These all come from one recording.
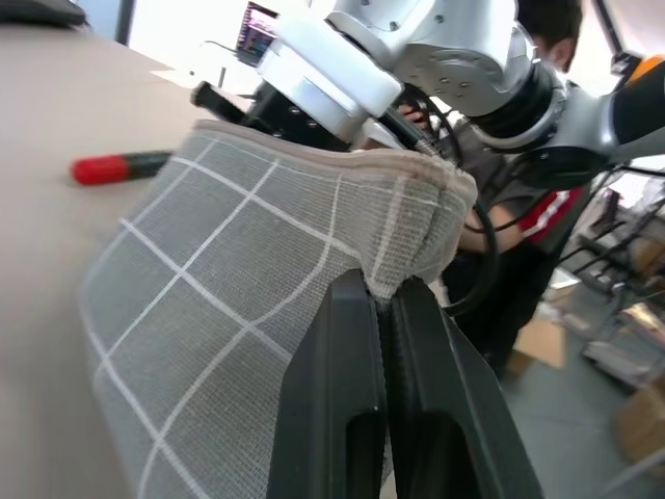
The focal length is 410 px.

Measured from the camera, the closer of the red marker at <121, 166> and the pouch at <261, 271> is the pouch.
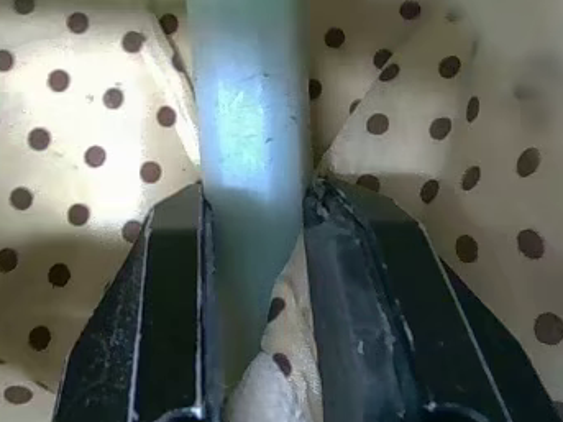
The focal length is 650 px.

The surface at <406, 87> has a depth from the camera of 11.2 centimeters.
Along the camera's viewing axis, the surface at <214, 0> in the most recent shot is 9.3 centimeters out.
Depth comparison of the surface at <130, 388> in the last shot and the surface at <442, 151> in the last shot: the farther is the surface at <442, 151> in the last shot.
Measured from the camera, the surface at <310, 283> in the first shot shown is 11.3 centimeters away.
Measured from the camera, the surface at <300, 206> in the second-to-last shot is 12.9 centimeters away.
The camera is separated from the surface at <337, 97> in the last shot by 11.2 centimeters.
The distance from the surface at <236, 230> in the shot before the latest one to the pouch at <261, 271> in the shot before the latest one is 2.3 centimeters.
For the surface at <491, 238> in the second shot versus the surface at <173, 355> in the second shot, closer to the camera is the surface at <173, 355> in the second shot.
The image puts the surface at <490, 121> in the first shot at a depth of 28.6 centimeters.
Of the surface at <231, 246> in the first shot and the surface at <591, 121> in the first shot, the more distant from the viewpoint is the surface at <591, 121> in the first shot.
